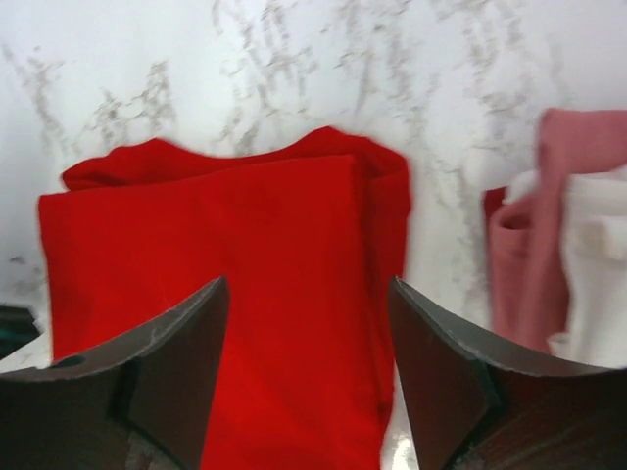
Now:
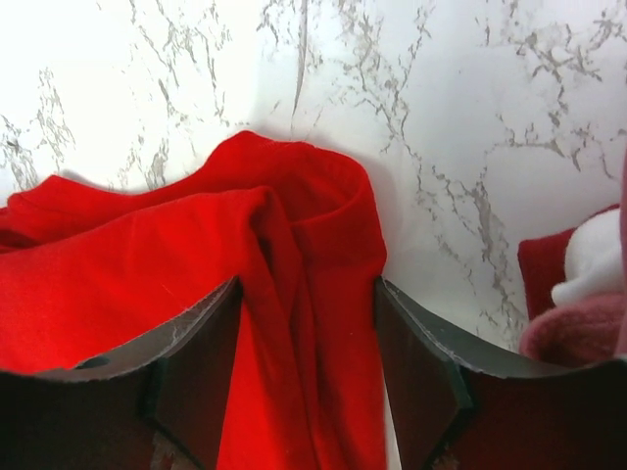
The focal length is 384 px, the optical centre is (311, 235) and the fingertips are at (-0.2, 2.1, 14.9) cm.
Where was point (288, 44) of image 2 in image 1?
[355, 78]
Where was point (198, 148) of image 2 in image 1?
[283, 131]
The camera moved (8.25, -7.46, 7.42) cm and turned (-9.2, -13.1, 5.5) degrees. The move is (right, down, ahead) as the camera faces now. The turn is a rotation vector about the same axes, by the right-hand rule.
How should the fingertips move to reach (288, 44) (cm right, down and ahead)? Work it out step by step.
Same point in image 1: (355, 78)
Lens distortion: small
Without the rotation = (355, 78) rotated by (9.2, 13.1, -5.5) degrees = (435, -20)
Parallax in x = 435 - 288 = 147 px
Pixels from centre = 435 - 311 = 124 px
Depth = (focal length * move right - pixels from centre * move ahead) / parallax = (384 * 8.25 - 124 * 7.42) / 147 = (3168 - 920.08) / 147 = 2247.92 / 147 = 15.3 cm
Right of the camera = (x - centre x) * depth / focal length = (288 - 311) * 15.3 / 384 = -0.9 cm
Down from the camera = (y - centre y) * depth / focal length = (44 - 235) * 15.3 / 384 = -7.6 cm
Offset = (right, down, depth) - fingertips = (-0.9, -7.6, 15.3) - (-0.2, 2.1, 14.9) = (-0.7, -9.7, 0.4) cm
Is that point where the fingertips would close? no
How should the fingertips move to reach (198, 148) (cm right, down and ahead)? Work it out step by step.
Same point in image 1: (283, 131)
Lens distortion: small
Without the rotation = (283, 131) rotated by (9.2, 13.1, -5.5) degrees = (359, 59)
Parallax in x = 359 - 198 = 161 px
Pixels from centre = 359 - 311 = 48 px
Depth = (focal length * move right - pixels from centre * move ahead) / parallax = (384 * 8.25 - 48 * 7.42) / 161 = (3168 - 356.16) / 161 = 2811.84 / 161 = 17.5 cm
Right of the camera = (x - centre x) * depth / focal length = (198 - 311) * 17.5 / 384 = -5.1 cm
Down from the camera = (y - centre y) * depth / focal length = (148 - 235) * 17.5 / 384 = -4.0 cm
Offset = (right, down, depth) - fingertips = (-5.1, -4.0, 17.5) - (-0.2, 2.1, 14.9) = (-4.9, -6.1, 2.6) cm
Is that point where the fingertips would close? no
